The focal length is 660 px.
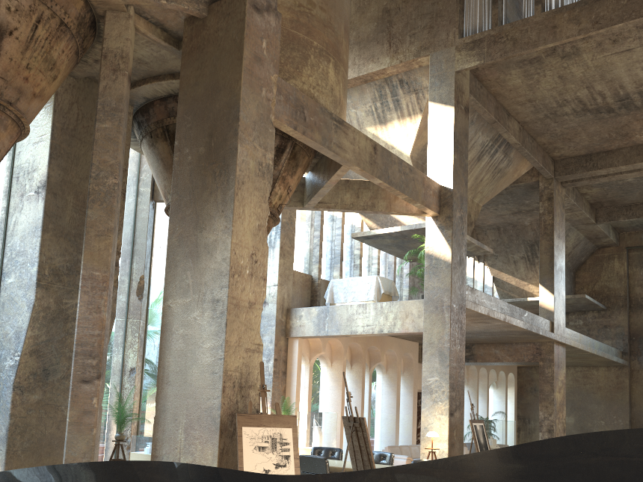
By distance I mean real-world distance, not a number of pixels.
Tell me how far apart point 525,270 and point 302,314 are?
13302 mm

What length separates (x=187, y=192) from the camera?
801 cm

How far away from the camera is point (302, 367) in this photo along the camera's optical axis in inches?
2075

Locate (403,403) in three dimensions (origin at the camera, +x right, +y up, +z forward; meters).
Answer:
(2.59, -5.11, 20.27)

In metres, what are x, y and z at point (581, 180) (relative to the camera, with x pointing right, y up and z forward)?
(7.90, 1.81, 20.29)

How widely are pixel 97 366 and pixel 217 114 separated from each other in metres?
3.24

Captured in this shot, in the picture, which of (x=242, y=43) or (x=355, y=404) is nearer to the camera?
(x=242, y=43)

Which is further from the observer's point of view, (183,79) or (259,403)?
(183,79)

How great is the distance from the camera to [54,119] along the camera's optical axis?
386 inches

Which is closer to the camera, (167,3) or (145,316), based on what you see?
(167,3)

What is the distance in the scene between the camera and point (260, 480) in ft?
2.61

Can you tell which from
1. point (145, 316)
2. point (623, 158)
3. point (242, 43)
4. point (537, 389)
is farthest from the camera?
point (537, 389)

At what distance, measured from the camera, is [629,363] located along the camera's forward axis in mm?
26101

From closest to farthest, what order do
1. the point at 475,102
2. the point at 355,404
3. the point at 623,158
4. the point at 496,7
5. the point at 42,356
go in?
the point at 42,356 → the point at 496,7 → the point at 475,102 → the point at 355,404 → the point at 623,158

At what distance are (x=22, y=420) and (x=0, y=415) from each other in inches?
12.6

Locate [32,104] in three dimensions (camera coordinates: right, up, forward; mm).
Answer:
(-3475, 1615, 8204)

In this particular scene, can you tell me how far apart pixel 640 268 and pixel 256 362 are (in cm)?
2382

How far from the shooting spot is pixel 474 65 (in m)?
14.1

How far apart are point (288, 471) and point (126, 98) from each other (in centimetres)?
491

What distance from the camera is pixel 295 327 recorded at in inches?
624

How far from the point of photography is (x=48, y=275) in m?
9.36

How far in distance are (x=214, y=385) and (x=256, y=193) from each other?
2276 millimetres

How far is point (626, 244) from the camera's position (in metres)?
27.1
